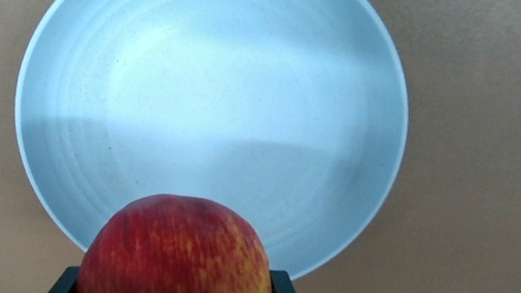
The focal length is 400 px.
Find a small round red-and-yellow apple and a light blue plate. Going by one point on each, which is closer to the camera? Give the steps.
Small round red-and-yellow apple: at (174, 289), depth ≈ 11.7 cm
Light blue plate: at (211, 64), depth ≈ 21.0 cm
Depths: 11.7 < 21.0
Closer to the camera: small round red-and-yellow apple
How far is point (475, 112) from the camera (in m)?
0.22
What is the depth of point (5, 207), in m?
0.26
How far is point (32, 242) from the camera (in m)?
0.27
